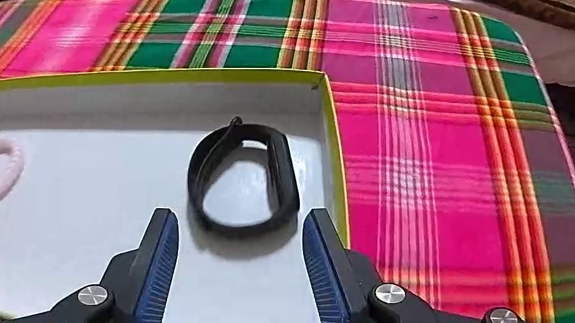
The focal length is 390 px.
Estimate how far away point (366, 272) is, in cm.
8.6
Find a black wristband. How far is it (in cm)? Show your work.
Location: (227, 139)
Endpoints: (187, 189), (293, 166)
Apparent span = √((293 - 187)² + (189 - 166)²) = 108 px
Physical span ≈ 5.3 cm
Depth = focal length · physical span / apparent span = 390 · 5.3 / 108 = 19.1 cm
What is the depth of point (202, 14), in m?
0.326
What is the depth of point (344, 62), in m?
0.268
